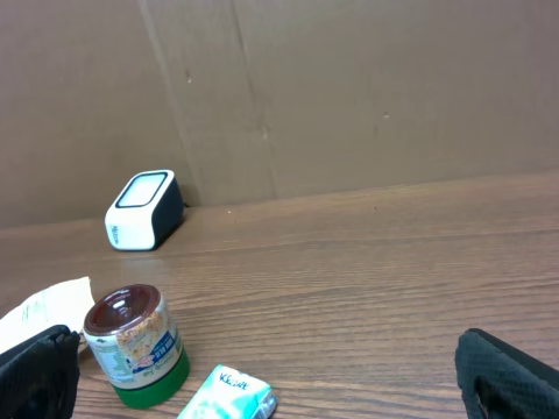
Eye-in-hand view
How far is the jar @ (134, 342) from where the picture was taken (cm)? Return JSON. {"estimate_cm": 29.1}
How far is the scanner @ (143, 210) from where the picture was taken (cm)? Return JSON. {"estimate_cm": 57.1}
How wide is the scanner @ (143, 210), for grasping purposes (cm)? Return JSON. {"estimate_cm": 11.7}
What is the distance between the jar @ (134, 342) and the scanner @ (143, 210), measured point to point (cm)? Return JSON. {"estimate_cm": 31.1}
